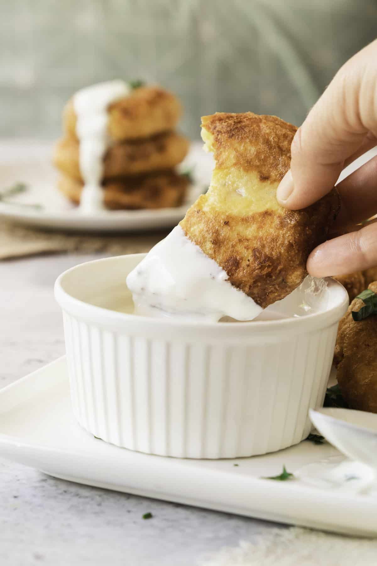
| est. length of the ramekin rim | 82 millimetres |
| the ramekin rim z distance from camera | 297 millimetres |
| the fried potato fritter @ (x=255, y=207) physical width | 49 millimetres |
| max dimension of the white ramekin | 78 millimetres |
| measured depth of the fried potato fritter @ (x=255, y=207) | 319 millimetres |
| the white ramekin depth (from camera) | 302 millimetres |
